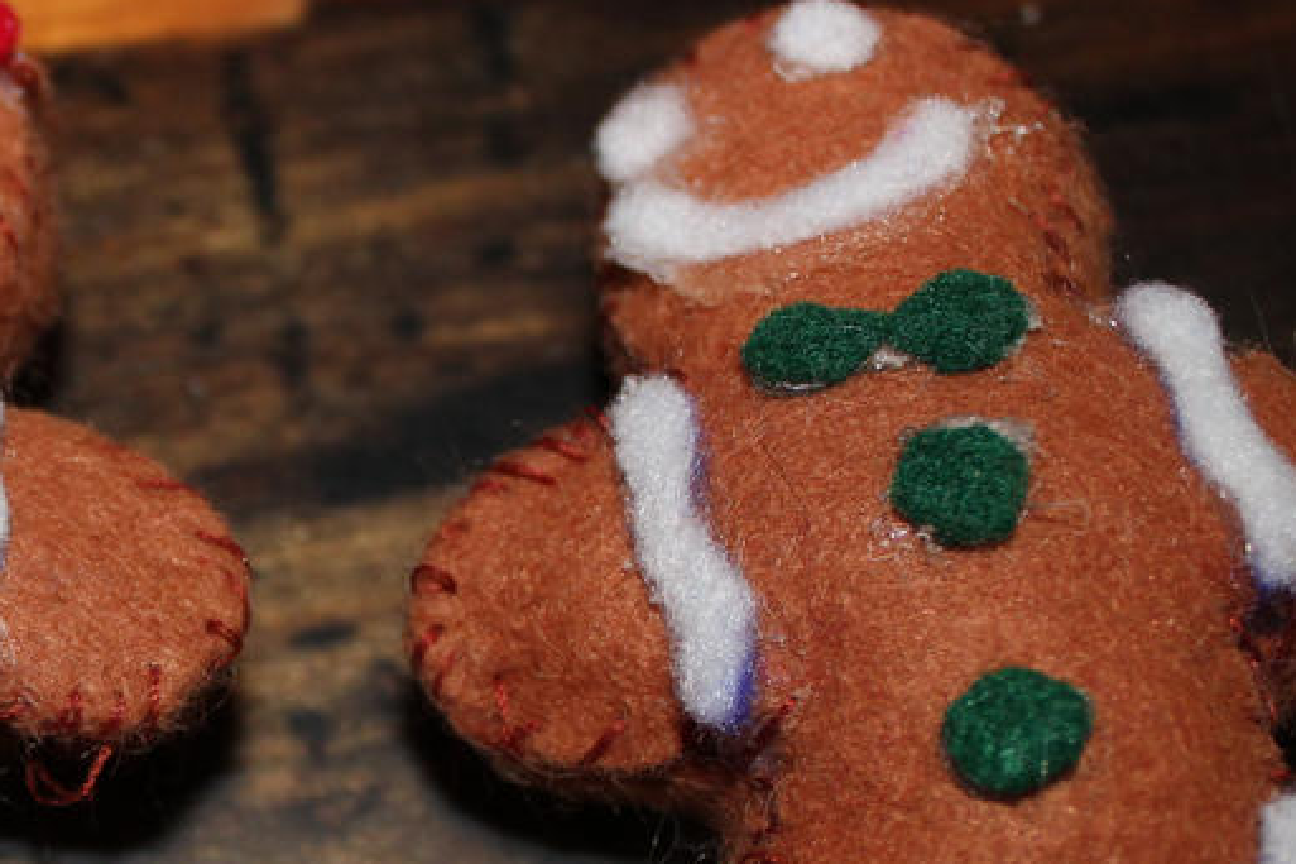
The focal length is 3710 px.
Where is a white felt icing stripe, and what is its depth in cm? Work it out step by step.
Pixel: (799, 208)
Edges: (612, 251), (981, 137)
Size in the image = sqrt((981 - 612)^2 + (251 - 137)^2) = 386 px
Real size: about 3.0 cm
Depth = focal length * real size / size in the image = 3710 * 3.0 / 386 = 28.8 cm
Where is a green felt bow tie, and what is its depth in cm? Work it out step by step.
Pixel: (910, 327)
Edges: (741, 357), (1026, 309)
Size in the image = sqrt((1026 - 741)^2 + (357 - 309)^2) = 289 px
Real size: about 2.1 cm
Depth = focal length * real size / size in the image = 3710 * 2.1 / 289 = 27.0 cm
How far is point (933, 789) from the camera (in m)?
0.261
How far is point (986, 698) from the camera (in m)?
0.259
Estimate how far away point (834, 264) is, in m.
0.280
